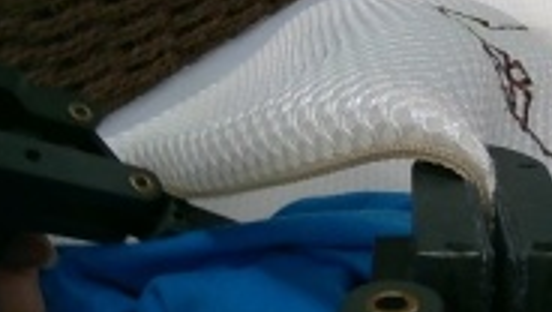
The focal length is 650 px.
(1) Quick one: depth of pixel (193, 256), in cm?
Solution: Around 14.6 cm
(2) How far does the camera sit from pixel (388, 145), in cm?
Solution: Around 10.5 cm
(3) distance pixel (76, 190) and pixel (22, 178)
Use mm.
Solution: Around 10 mm
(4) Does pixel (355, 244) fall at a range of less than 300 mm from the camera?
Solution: Yes
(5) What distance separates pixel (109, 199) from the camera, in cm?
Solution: Around 15.4 cm
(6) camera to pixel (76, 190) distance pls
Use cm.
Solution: Around 15.1 cm
